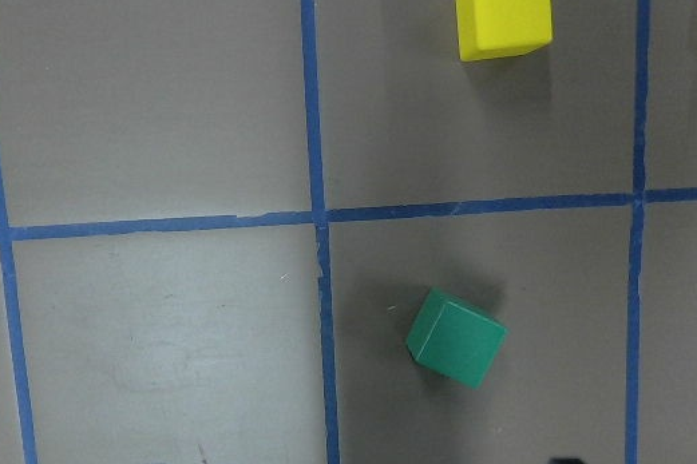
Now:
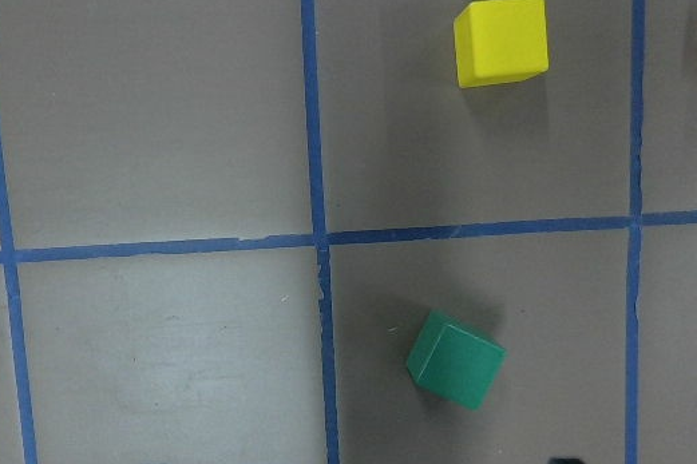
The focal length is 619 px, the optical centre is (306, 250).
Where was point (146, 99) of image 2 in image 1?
[141, 73]
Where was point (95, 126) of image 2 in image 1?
[90, 101]
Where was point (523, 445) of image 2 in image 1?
[523, 424]
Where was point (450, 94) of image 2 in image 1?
[451, 67]
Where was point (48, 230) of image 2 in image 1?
[43, 207]
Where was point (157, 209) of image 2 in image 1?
[153, 186]
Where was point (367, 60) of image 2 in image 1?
[367, 33]
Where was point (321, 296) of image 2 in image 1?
[320, 274]
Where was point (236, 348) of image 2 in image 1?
[234, 326]
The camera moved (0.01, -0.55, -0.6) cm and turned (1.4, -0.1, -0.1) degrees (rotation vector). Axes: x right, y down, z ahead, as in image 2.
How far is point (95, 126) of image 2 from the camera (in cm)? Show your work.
Match in image 1: (90, 101)
Lens distortion: small
Corrected for the turn = (90, 101) rotated by (-1.4, 0.1, 0.1) degrees = (93, 117)
Disparity in y = 117 − 126 = -9 px, too small to triangulate
Estimated depth ≈ 46.4 cm
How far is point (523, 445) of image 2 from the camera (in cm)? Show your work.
Match in image 1: (523, 424)
Lens distortion: small
Corrected for the turn = (523, 424) rotated by (-1.4, 0.1, 0.1) degrees = (525, 441)
Disparity in y = 441 − 445 = -4 px, too small to triangulate
Estimated depth ≈ 49.9 cm
